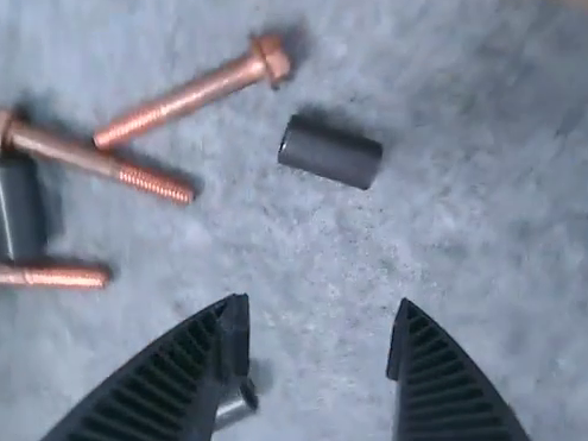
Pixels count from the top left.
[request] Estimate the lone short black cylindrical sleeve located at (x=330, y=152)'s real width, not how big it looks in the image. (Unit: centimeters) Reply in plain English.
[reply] A grasp on the lone short black cylindrical sleeve located at (x=330, y=152) requires a jaw opening of about 1.7 centimeters.
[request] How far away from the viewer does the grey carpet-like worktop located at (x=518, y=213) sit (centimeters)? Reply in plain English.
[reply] Seen from the camera, the grey carpet-like worktop located at (x=518, y=213) lies at a depth of 20.5 centimeters.
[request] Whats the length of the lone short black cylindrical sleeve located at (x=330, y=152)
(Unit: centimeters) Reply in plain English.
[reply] The maximum extent of the lone short black cylindrical sleeve located at (x=330, y=152) is roughly 3.5 centimeters.
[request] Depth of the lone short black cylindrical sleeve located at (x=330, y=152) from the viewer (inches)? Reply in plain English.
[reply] The lone short black cylindrical sleeve located at (x=330, y=152) sits 7.2 inches from the camera.
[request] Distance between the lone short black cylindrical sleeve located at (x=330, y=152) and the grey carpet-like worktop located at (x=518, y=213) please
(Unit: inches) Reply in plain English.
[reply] Taking depth into account, the lone short black cylindrical sleeve located at (x=330, y=152) and the grey carpet-like worktop located at (x=518, y=213) are 3.1 inches apart.
